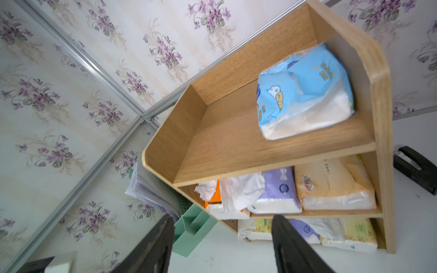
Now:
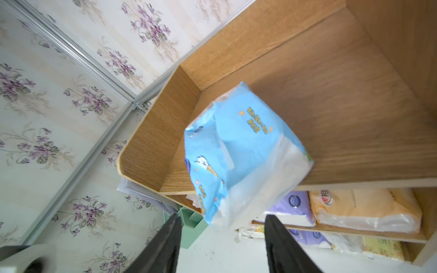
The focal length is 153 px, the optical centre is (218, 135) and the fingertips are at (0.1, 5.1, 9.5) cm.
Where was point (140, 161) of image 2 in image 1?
[159, 156]
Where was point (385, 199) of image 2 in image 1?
[349, 181]
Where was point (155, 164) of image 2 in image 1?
[170, 161]
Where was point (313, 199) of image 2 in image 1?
[299, 187]
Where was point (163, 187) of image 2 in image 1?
[176, 180]
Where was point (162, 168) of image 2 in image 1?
[175, 165]
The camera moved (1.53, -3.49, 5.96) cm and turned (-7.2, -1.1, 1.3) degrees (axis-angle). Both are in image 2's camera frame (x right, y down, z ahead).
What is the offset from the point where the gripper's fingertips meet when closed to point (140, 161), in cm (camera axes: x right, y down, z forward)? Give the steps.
In image 1: (159, 156)
Lens distortion: small
With the camera's turn undone = (159, 156) rotated by (7.2, 1.1, -1.3) degrees = (163, 138)
Shift in x = 163 − 140 = 23 px
Pixels from centre = 163 − 218 = -55 px
Depth = (focal length × move right − pixels from centre × move ahead) ÷ shift = (153 × 1.53 − (-55) × 5.96) ÷ 23 = (234.09 − (-327.8)) ÷ 23 = 561.89 ÷ 23 = 24.4 cm
Right of the camera ≈ -12.5 cm
Down from the camera ≈ 3.8 cm
From the fingertips = (right, down, depth) − fingertips = (-12.5, 3.8, 24.4) − (0.1, 5.1, 9.5) = (-12.6, -1.3, 14.9) cm
Between the fingers? no
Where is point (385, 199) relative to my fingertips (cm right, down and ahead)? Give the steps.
In image 1: (349, 181)
Lens distortion: small
With the camera's turn undone = (349, 181) rotated by (7.2, 1.1, -1.3) degrees = (351, 158)
Shift in y = 158 − 199 = -41 px
Pixels from centre = 158 − 135 = 23 px
Depth = (focal length × move down − pixels from centre × move ahead) ÷ shift = (153 × (-3.49) − 23 × 5.96) ÷ (-41) = (-533.97 − 137.08) ÷ (-41) = -671.05 ÷ (-41) = 16.4 cm
Right of the camera ≈ 17.9 cm
Down from the camera ≈ 6.4 cm
From the fingertips = (right, down, depth) − fingertips = (17.9, 6.4, 16.4) − (0.1, 5.1, 9.5) = (17.8, 1.3, 6.9) cm
Between the fingers? no
